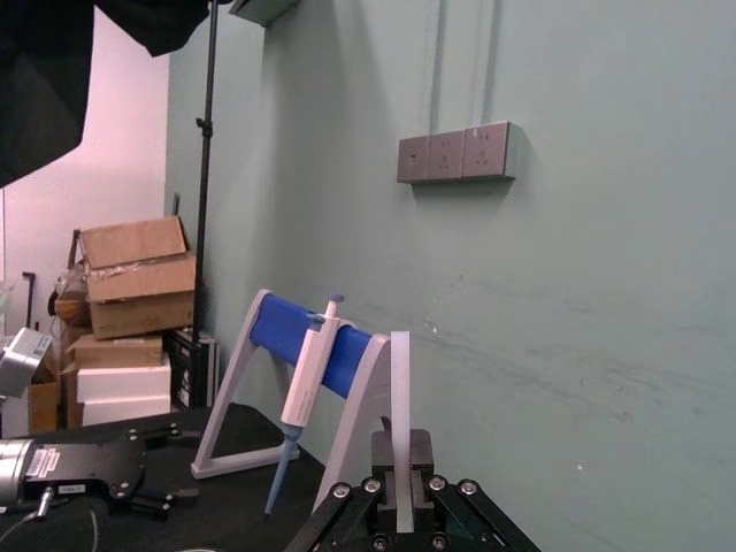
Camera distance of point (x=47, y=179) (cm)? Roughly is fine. 222 cm.
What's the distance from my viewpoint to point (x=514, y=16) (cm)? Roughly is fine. 76 cm.
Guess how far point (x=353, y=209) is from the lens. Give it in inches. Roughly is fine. 44 in.
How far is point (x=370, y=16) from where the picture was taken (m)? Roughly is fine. 1.07 m.
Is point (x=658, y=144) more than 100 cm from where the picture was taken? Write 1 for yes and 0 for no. 0
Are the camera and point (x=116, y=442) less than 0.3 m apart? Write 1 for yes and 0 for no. 0
